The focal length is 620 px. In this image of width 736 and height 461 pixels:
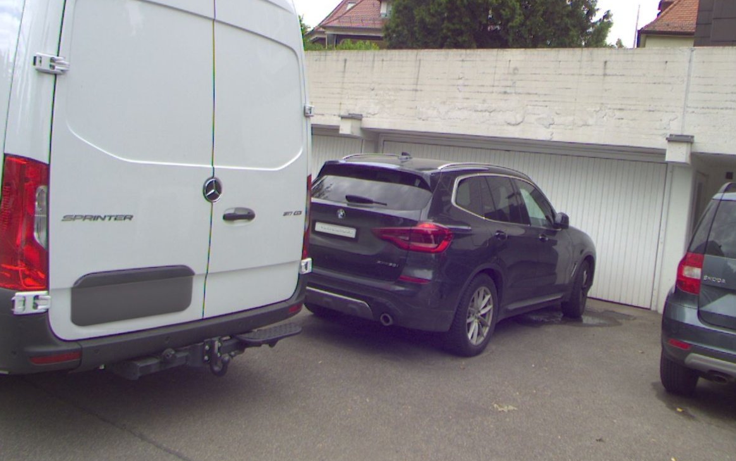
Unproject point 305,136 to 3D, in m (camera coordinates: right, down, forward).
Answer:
(-0.41, -0.60, 4.18)

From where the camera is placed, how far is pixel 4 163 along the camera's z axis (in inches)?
115

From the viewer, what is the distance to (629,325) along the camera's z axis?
7.48 meters

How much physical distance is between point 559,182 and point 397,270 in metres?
5.35

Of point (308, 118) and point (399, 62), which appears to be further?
point (399, 62)

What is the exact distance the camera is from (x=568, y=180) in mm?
9308

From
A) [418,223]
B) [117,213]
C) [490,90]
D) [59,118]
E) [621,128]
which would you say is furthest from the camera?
[490,90]

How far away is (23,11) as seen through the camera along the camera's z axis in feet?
9.56

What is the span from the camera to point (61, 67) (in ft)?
9.49

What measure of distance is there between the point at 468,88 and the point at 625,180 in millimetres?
2730

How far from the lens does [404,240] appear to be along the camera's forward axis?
15.9 ft

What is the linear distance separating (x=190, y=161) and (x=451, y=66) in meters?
7.10

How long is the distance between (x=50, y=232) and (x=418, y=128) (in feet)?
25.4

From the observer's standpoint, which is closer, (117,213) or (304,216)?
(117,213)

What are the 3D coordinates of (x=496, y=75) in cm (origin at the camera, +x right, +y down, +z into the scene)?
(197, -226, 928)

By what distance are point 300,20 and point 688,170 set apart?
6353 mm

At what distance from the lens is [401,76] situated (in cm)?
1036

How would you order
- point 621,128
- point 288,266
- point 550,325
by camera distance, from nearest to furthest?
point 288,266 → point 550,325 → point 621,128

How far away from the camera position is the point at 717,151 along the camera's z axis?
754 centimetres

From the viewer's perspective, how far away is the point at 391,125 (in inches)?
412

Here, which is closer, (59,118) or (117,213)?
(59,118)

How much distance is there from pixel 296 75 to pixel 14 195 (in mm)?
1828

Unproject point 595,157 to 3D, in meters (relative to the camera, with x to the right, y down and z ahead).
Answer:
(3.41, -1.05, 9.04)
